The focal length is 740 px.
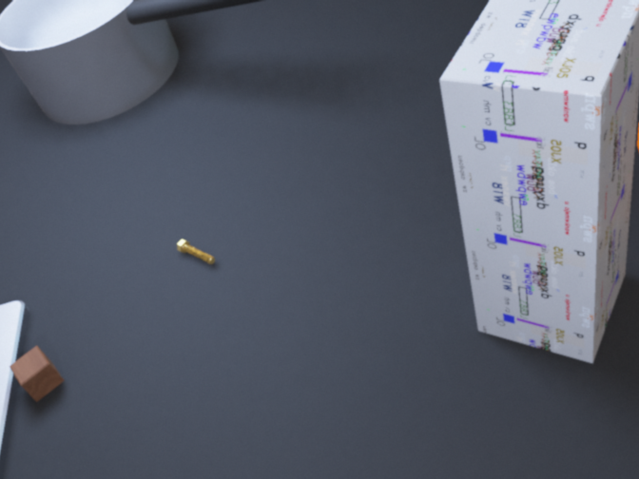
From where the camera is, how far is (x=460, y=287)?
20.07 inches

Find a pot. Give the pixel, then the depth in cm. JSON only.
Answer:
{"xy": [97, 56], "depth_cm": 71.3}

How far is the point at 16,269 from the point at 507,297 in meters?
0.42

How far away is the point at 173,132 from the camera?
0.72 metres

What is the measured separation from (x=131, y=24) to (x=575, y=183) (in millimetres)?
514

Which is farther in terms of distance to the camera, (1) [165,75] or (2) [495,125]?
(1) [165,75]

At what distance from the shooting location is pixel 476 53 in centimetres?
34.7

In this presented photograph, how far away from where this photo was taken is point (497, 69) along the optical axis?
0.34m

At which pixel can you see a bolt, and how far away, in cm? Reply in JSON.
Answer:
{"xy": [195, 252], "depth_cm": 58.5}

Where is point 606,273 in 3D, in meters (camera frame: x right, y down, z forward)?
(0.157, 0.019, 0.418)

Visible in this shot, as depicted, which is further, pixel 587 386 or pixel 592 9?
pixel 587 386

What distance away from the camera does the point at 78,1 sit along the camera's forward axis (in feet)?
2.74

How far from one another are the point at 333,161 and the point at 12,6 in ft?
1.38

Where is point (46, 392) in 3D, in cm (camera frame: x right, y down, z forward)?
(-19.9, 11.1, 53.0)

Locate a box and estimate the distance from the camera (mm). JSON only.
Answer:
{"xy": [546, 164], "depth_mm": 350}

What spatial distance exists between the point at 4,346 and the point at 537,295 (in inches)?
15.42

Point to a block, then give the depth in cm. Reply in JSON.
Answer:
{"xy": [36, 373], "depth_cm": 51.7}

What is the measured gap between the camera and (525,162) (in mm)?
355

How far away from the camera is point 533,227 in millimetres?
385

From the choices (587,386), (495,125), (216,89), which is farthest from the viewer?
(216,89)

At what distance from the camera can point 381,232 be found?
1.841ft
